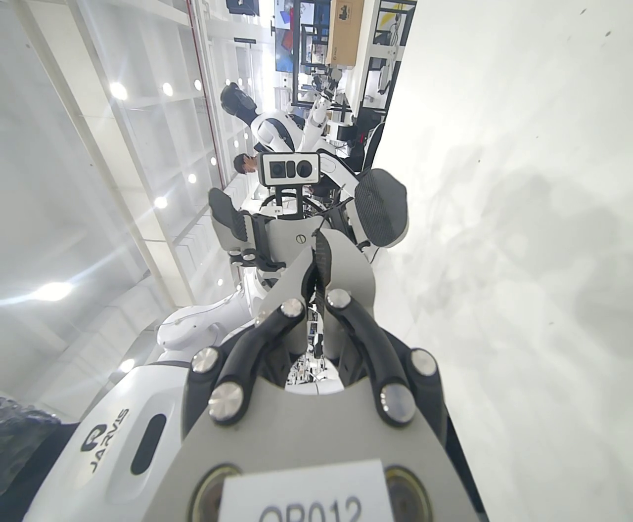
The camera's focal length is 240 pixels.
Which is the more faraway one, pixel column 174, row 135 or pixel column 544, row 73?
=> pixel column 174, row 135
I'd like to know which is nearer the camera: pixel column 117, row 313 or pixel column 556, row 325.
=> pixel column 556, row 325
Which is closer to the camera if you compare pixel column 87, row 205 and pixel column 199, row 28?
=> pixel column 87, row 205
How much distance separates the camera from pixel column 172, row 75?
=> 3.79 metres
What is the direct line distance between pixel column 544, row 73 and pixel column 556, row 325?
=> 0.17 metres
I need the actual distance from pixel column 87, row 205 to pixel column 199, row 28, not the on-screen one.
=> 3.63 metres
